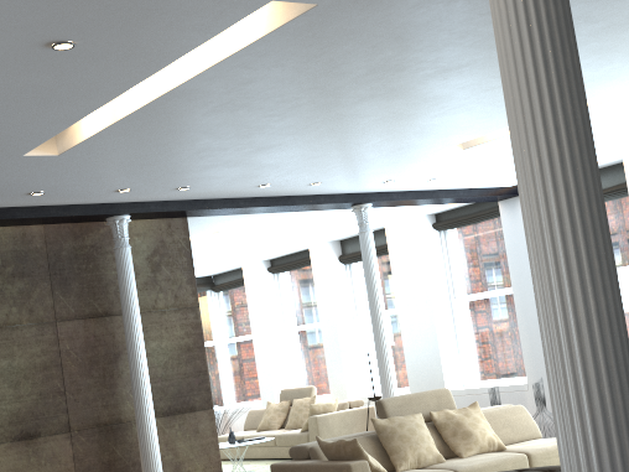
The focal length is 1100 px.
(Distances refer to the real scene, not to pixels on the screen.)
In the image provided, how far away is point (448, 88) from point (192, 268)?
13.7 ft

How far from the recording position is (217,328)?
19167 millimetres

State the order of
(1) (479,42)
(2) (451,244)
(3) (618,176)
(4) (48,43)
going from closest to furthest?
1. (4) (48,43)
2. (1) (479,42)
3. (3) (618,176)
4. (2) (451,244)

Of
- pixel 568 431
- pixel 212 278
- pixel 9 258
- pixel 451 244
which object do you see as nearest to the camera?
pixel 568 431

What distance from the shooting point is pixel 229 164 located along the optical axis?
29.2 feet

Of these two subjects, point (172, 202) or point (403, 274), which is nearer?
point (172, 202)

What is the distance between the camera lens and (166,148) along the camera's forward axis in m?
7.88

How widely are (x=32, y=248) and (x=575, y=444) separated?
26.9ft

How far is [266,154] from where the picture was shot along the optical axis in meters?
8.72

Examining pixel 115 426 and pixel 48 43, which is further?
pixel 115 426

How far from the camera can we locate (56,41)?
5113 mm

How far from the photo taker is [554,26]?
2.28 metres

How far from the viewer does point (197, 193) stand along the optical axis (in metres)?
10.1

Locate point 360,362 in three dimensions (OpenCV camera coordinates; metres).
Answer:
(0.68, 1.86, 16.21)

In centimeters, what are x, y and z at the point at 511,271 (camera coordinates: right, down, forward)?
(236, 44, 1338)

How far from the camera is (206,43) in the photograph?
5994mm

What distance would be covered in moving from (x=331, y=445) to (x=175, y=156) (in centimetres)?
244

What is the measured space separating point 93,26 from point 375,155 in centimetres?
481

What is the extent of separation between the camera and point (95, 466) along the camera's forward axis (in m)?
9.79

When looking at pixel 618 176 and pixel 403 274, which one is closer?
pixel 618 176

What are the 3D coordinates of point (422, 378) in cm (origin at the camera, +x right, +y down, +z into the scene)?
(144, 190, 1470)

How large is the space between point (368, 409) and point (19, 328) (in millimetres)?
5759

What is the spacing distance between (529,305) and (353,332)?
7.22 feet
